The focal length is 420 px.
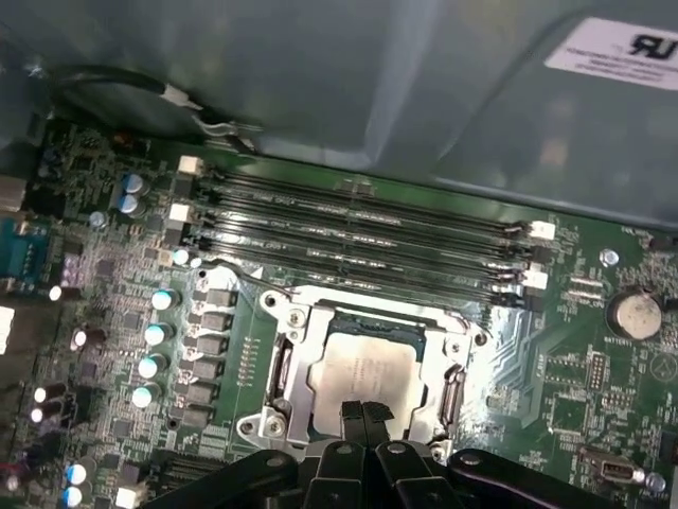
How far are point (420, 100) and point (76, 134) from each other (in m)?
0.159

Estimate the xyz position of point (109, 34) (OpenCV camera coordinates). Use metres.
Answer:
(-0.062, -0.062, 0.114)

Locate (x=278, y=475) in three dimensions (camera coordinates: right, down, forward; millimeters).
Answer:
(-14, 51, 99)

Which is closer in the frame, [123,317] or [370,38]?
[370,38]

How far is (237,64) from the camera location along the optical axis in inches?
4.74

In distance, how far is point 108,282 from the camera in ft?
0.605

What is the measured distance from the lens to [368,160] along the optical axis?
0.179 meters

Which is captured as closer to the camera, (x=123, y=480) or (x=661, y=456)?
(x=123, y=480)

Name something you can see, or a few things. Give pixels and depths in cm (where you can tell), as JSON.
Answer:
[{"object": "cpu cover", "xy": [308, 355], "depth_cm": 17.8}, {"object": "thin wire lever", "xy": [252, 279]}]

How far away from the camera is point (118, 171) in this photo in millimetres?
188

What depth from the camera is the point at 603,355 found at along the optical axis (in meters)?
0.187

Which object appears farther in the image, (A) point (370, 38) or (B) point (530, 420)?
(B) point (530, 420)

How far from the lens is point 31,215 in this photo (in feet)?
0.606

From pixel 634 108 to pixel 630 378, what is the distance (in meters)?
0.139

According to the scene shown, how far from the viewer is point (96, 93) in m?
0.145

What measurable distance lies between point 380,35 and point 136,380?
167mm

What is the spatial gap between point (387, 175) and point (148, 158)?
10.7cm

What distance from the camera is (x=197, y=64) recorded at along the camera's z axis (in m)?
0.125
